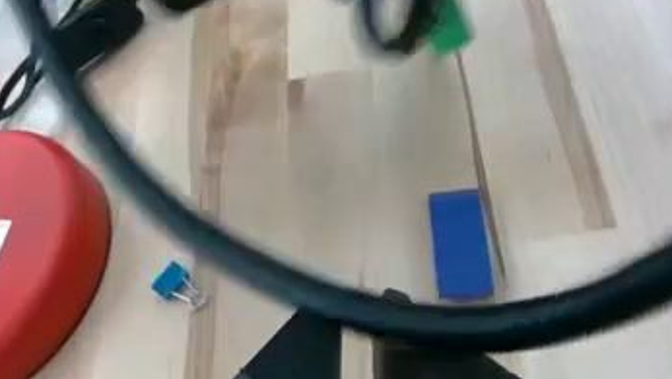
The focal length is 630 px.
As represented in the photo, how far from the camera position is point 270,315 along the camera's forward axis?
0.257m

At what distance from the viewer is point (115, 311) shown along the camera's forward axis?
0.907 feet

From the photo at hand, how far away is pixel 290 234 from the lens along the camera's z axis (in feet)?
0.907

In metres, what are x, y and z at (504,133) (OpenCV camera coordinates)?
(0.072, -0.024, 0.279)

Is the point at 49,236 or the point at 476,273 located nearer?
the point at 476,273

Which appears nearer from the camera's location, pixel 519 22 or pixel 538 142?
pixel 538 142

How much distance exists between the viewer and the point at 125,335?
10.57 inches

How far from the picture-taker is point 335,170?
0.290 meters

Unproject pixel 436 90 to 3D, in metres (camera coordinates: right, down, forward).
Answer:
(0.046, -0.046, 0.301)

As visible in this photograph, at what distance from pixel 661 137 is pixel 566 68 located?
0.052 meters

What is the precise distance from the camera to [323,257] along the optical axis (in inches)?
10.49

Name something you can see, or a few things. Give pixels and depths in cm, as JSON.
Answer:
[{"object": "blue eraser", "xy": [459, 243], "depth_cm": 24.8}, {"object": "small blue binder clip", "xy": [175, 284], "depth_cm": 27.0}]

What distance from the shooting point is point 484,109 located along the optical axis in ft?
0.943

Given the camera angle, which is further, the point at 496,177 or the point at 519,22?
the point at 519,22

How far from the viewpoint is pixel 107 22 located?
14.45 inches

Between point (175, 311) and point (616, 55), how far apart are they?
0.224 metres

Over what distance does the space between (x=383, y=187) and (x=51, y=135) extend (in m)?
0.198
